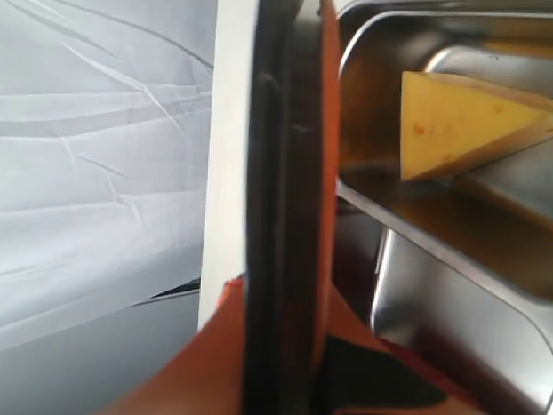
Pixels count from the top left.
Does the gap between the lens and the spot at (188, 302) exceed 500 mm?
Yes
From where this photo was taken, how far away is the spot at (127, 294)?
~695 mm
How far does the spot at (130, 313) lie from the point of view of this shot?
~941 mm
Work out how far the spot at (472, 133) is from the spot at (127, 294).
~636 mm
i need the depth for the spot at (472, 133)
~162 mm
